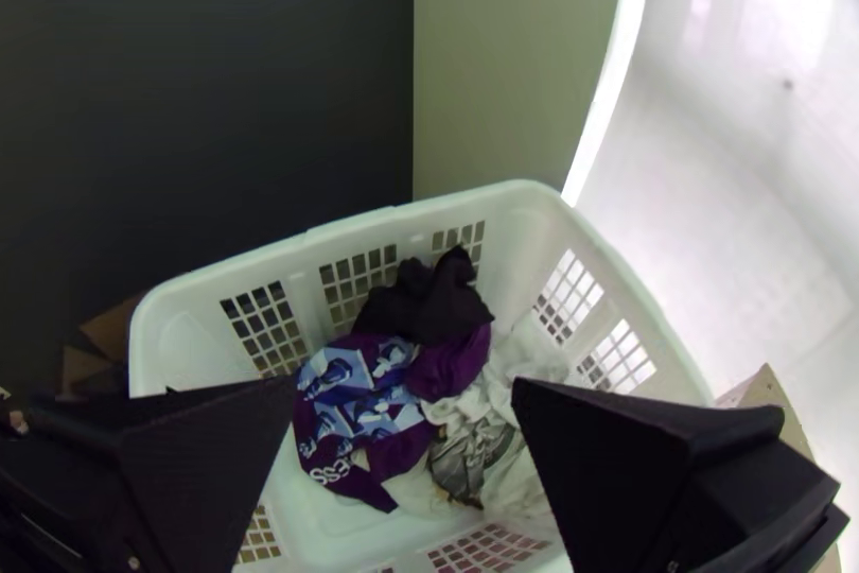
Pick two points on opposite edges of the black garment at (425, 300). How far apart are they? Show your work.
True size ≈ 15.3 cm
Edge pixels: (354, 324), (471, 286)
Size in pixels = sqrt((471 - 354)^2 + (324 - 286)^2) = 123 px
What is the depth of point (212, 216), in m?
0.94
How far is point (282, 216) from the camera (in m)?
1.06
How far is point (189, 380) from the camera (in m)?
0.36
